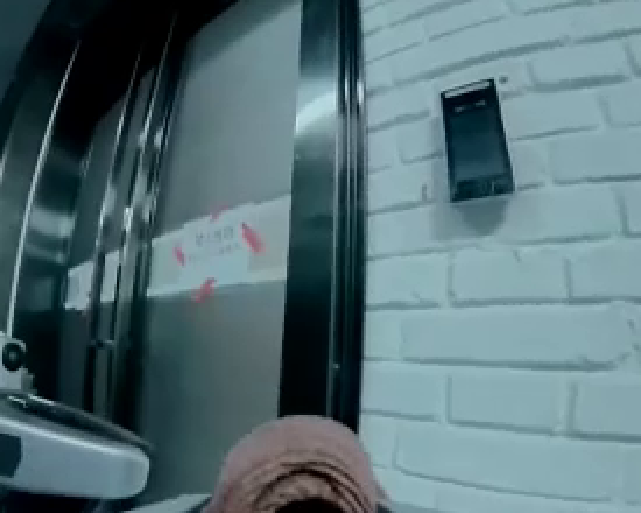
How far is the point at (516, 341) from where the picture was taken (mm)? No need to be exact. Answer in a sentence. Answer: Seen from the camera, the point at (516, 341) lies at a depth of 337 mm.
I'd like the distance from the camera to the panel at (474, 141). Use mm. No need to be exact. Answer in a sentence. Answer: The distance between the lens and the panel at (474, 141) is 392 mm.
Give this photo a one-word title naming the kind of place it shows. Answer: Entrance
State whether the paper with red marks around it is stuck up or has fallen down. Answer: stuck up
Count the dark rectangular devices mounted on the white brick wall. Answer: one
